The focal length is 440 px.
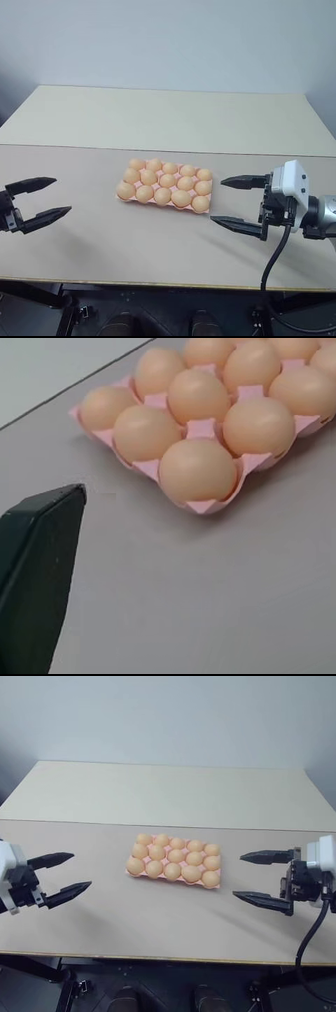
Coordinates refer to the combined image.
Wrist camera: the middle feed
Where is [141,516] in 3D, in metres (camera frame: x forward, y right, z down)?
(0.262, -0.015, 0.006)

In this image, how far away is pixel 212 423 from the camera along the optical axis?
265 millimetres

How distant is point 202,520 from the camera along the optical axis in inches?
10.03

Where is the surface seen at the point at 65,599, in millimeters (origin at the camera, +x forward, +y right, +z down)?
(90, -20, 19)

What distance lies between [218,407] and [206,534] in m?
0.084

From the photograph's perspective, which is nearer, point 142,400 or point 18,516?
point 18,516

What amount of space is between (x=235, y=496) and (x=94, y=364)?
0.702 ft

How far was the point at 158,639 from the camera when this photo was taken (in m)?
0.204

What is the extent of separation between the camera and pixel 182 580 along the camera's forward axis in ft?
0.737

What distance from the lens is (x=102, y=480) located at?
0.947 feet

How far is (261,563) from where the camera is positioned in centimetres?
22.7

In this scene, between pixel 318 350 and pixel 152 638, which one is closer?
pixel 152 638

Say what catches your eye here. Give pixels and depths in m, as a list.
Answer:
- pink egg carton (216, 504): 0.235 m

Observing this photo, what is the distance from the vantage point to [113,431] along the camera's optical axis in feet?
0.861

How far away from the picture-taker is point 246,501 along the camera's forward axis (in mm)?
262

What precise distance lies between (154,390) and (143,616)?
0.520 ft

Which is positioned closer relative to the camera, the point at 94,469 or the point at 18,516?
the point at 18,516

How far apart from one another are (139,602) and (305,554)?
0.088 meters
